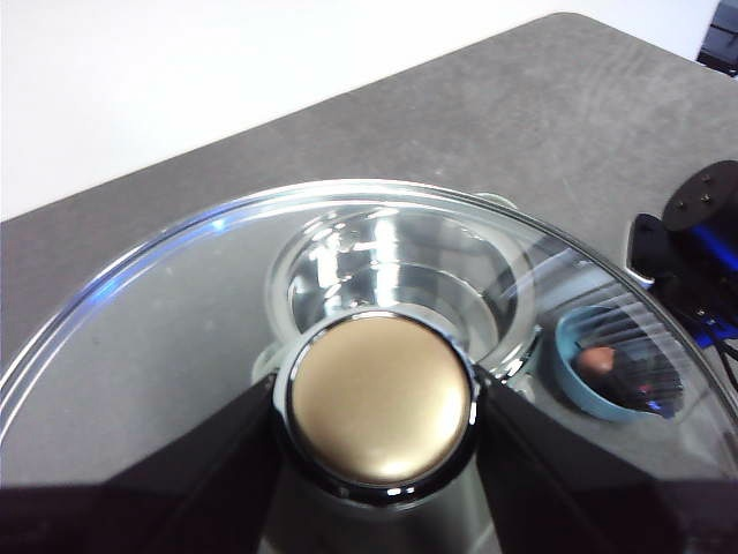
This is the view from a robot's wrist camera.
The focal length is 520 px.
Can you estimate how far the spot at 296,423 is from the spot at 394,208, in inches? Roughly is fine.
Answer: 4
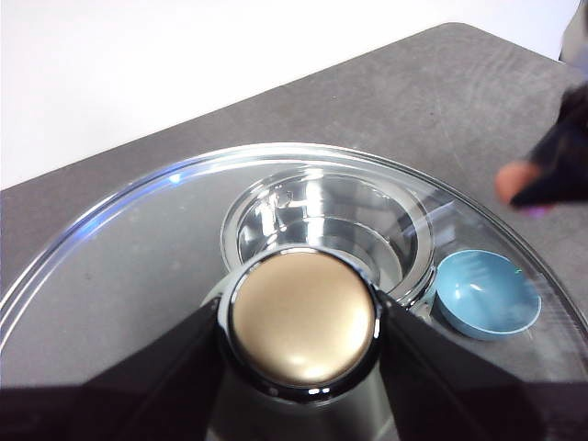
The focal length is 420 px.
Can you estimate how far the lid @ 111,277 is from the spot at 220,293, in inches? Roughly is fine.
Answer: 18
